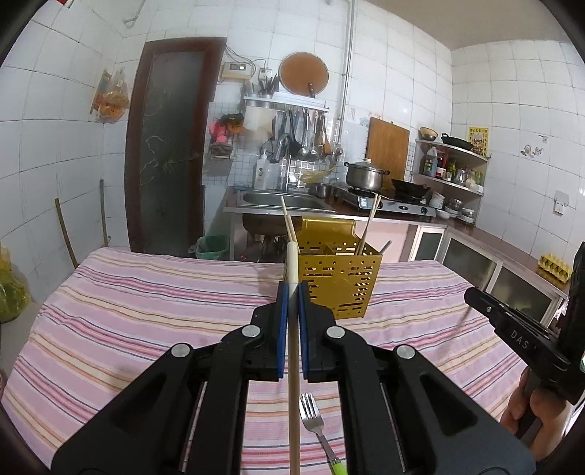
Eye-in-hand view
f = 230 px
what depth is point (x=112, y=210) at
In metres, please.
about 1.360 m
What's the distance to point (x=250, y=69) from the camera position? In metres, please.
about 1.247 m
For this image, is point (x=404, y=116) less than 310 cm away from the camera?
yep
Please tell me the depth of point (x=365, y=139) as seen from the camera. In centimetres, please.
about 164.2 cm
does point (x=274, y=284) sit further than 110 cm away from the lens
nope
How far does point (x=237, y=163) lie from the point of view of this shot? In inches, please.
about 58.7 in
